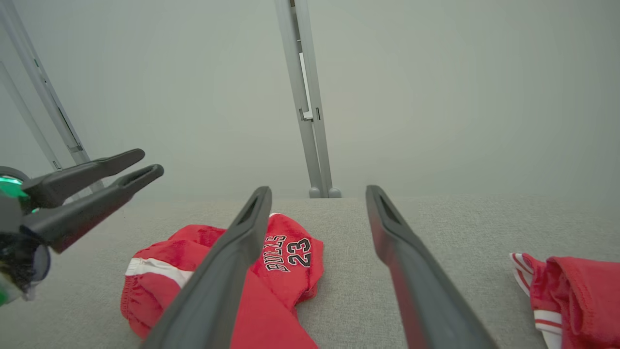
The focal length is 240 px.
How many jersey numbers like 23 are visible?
Just one
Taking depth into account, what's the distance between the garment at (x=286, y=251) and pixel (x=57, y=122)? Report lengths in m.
1.229 meters.
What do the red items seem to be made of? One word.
Fabric
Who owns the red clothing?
Can't tell from the photo
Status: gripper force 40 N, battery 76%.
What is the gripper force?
40 N
